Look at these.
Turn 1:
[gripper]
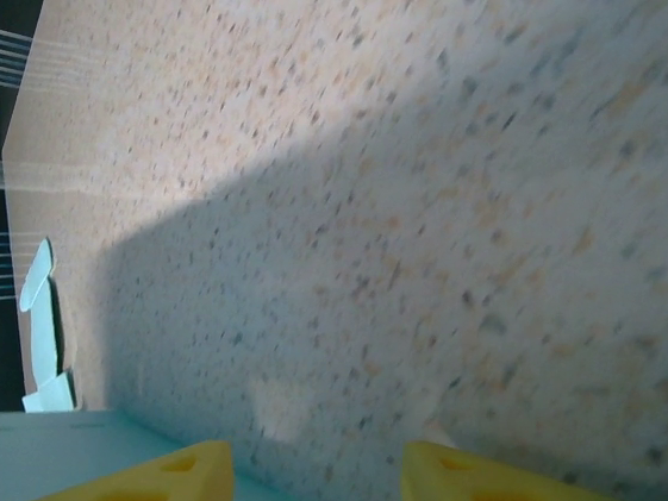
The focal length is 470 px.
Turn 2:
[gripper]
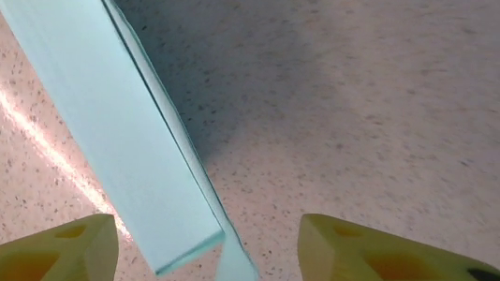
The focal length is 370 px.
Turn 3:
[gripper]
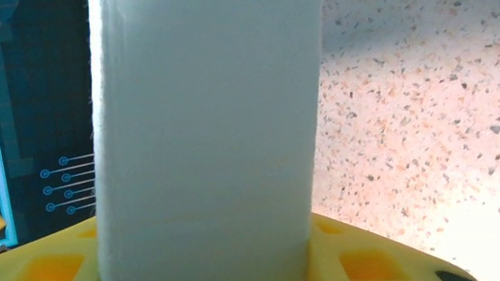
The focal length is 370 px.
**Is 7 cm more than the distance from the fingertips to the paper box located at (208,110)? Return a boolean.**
True

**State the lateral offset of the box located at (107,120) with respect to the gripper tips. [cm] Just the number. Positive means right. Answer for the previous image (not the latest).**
-4.4

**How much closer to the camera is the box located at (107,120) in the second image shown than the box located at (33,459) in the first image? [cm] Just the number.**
3.1

